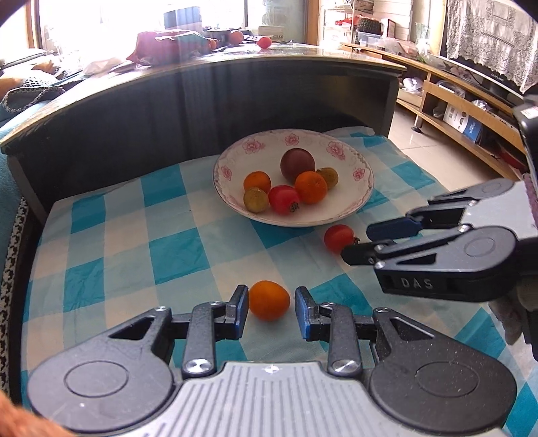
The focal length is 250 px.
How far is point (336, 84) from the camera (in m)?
0.314
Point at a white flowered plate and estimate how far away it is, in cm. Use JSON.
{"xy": [340, 215], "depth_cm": 22.1}
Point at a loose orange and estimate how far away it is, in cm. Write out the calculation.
Location: (269, 300)
Opposite edges: (269, 280), (270, 321)
Size in pixels = sqrt((270 - 269)^2 + (321 - 280)^2) = 41 px
Actual size ≈ 3.1 cm
Depth = focal length * actual size / size in pixels = 250 * 3.1 / 41 = 18.9 cm
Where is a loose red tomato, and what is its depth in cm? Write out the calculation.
Location: (339, 238)
Opposite edges: (326, 247), (351, 228)
Size in pixels = sqrt((351 - 326)^2 + (247 - 228)^2) = 31 px
Actual size ≈ 2.9 cm
Depth = focal length * actual size / size in pixels = 250 * 2.9 / 31 = 23.4 cm
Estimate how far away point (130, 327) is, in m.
0.077
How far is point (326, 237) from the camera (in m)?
0.224
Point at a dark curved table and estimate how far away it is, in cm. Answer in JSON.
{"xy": [202, 101], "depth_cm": 26.4}
